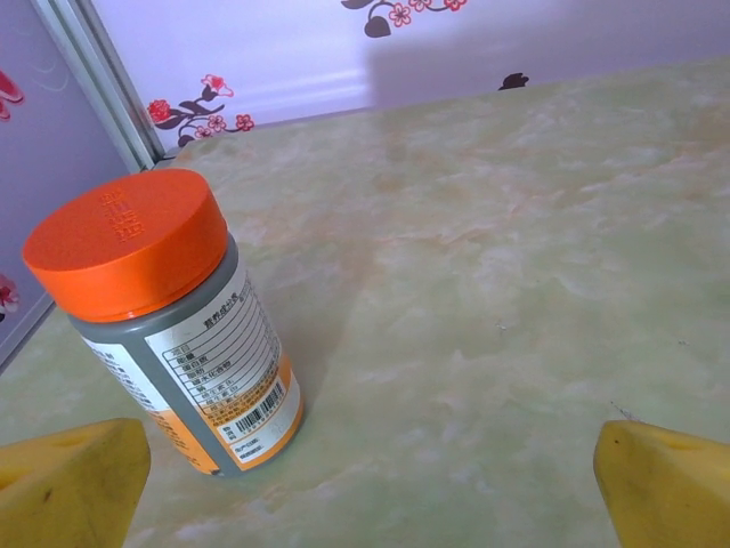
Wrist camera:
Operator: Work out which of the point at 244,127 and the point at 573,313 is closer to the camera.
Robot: The nearer one is the point at 573,313.
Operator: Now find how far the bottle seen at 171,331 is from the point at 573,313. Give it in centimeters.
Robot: Estimated: 17.1 centimetres.
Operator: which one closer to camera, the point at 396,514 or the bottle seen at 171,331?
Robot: Closer: the bottle seen at 171,331
